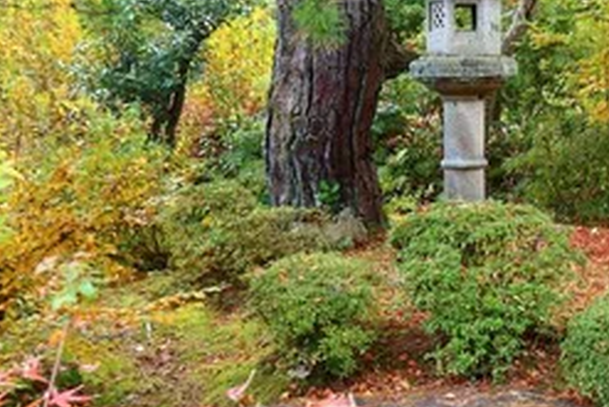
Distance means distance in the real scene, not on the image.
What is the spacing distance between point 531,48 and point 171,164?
3548 millimetres

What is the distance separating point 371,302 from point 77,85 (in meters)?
5.56

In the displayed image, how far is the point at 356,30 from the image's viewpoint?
5579 mm

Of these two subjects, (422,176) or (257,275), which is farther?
(422,176)

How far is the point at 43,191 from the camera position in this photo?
3.80m

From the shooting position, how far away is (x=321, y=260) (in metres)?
3.92

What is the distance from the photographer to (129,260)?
5.87 meters

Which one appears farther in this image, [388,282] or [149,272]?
[149,272]

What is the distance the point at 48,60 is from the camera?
8.14 m

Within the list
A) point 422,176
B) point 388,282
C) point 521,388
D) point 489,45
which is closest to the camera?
point 521,388

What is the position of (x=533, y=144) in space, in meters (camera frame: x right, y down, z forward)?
(1.76, -0.46, 7.08)

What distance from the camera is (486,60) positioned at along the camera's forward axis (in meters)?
5.20

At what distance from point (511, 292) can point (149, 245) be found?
304cm

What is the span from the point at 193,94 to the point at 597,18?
4.36 meters

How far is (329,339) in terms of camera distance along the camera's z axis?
3735 mm

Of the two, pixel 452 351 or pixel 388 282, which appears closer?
pixel 452 351

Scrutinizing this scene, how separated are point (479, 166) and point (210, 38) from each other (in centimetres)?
358

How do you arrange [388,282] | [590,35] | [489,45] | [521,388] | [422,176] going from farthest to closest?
[422,176] → [590,35] → [489,45] → [388,282] → [521,388]

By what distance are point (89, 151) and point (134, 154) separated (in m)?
0.28

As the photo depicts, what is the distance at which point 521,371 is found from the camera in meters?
3.71

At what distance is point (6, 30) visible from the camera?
8325mm

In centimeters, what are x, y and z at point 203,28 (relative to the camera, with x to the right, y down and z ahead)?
(-85, -152, 862)

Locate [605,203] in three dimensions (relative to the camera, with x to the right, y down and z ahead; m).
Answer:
(2.18, -0.01, 6.59)
